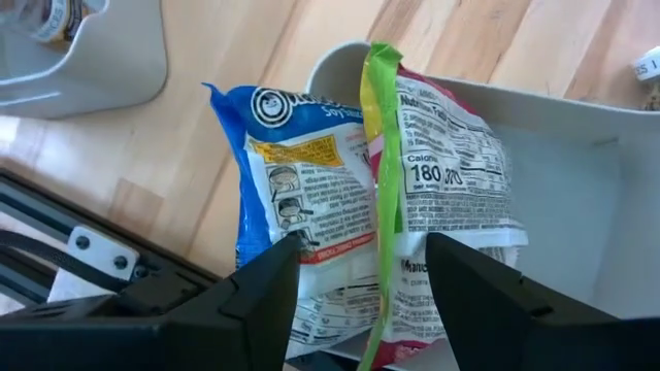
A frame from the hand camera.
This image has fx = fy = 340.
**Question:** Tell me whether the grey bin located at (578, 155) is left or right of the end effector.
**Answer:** Right.

